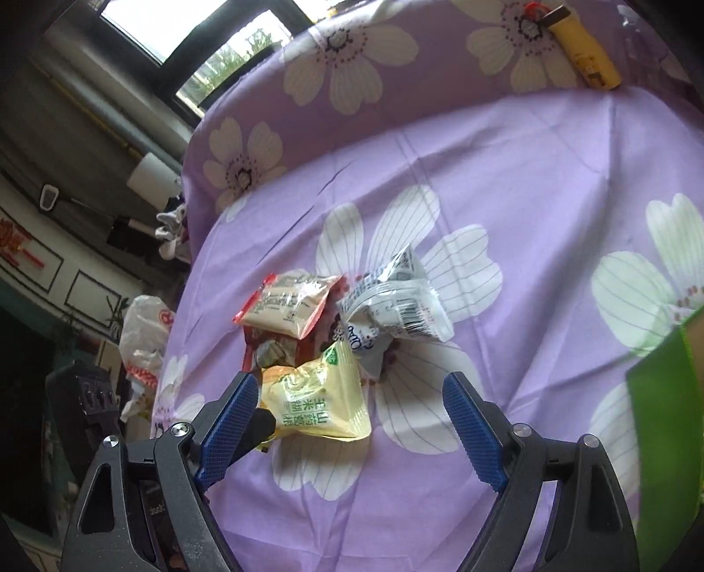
> Tell me: the red pack at (x=273, y=348) or point (x=529, y=229), which is nearer the camera?
point (x=529, y=229)
> How far into the scene is the yellow-green corn pack at (x=317, y=405), counting from the camera in millimetres? Number only.
166
> How far is it from point (x=396, y=243) over to the plastic bag at (x=145, y=343) in millimetres? Number only.
691
> More than 1000 mm between the camera and the plastic bag at (x=145, y=343)? Write 1 for yes and 0 for no.
0
> Give me the range from the camera to the white-grey pack at (x=392, y=304). Measure in millimetres. Number only.
152
> camera to point (x=402, y=395) distance pls
Measure in millimetres. Number only.
165
